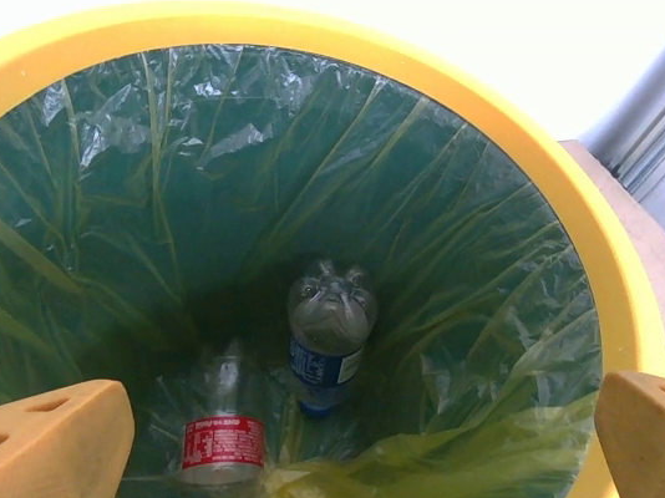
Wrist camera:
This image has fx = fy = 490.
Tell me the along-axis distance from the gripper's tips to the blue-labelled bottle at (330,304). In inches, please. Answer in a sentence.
Moving straight along its axis, the tool tip reaches the level of the blue-labelled bottle at (330,304) after 7.8 inches.
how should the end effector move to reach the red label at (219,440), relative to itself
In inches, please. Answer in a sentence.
In the tool frame, the red label at (219,440) is offset from the fingertips by 3.7 inches to the left, 8.3 inches down and 6.4 inches forward.
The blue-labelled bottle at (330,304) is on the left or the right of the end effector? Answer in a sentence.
With the gripper as reference, the blue-labelled bottle at (330,304) sits to the left.
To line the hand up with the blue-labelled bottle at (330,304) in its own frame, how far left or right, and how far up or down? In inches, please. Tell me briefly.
You'd move 0.7 inches to the left and 4.8 inches down.
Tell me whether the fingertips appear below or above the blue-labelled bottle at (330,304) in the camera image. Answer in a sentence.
The fingertips appear below the blue-labelled bottle at (330,304) in the camera image.
